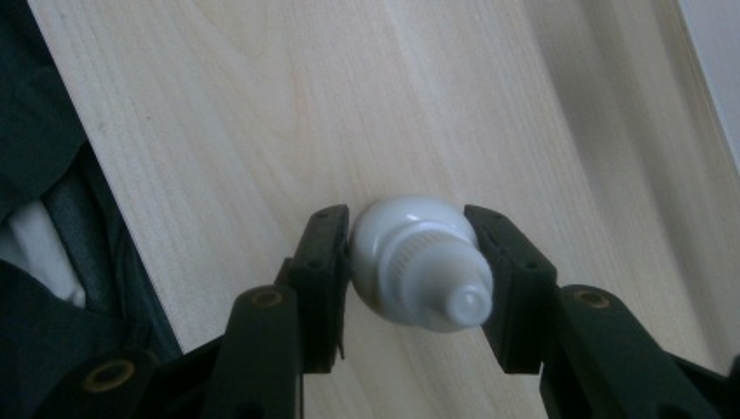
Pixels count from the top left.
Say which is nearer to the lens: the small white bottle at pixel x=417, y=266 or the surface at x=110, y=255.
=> the small white bottle at pixel x=417, y=266
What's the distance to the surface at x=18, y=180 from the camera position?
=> about 18.3 centimetres
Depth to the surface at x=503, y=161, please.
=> about 13.8 centimetres
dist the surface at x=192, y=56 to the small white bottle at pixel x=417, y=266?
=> about 10.7 centimetres
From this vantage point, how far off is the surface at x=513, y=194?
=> about 13.9 centimetres
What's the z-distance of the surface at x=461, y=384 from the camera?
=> about 14.1 centimetres
